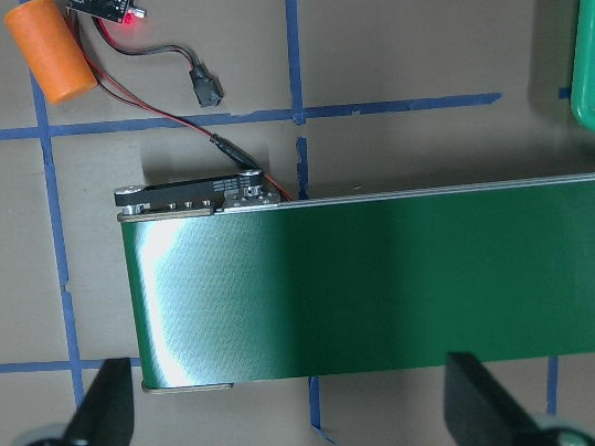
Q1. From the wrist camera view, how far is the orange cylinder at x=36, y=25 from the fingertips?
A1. roughly 38.6 centimeters

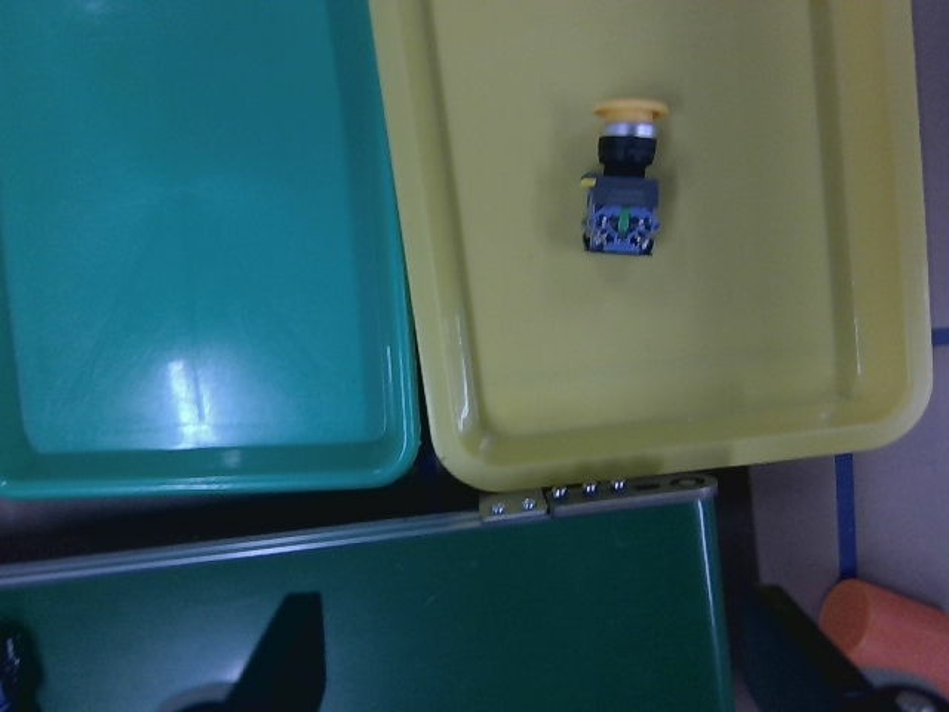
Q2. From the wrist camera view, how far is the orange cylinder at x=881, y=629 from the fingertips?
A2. roughly 30.2 centimeters

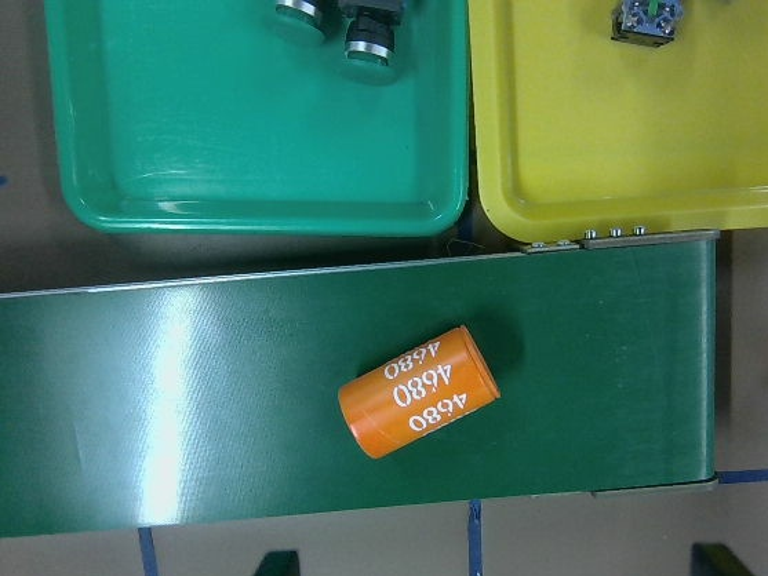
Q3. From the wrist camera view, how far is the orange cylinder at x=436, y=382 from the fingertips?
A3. roughly 19.0 centimeters

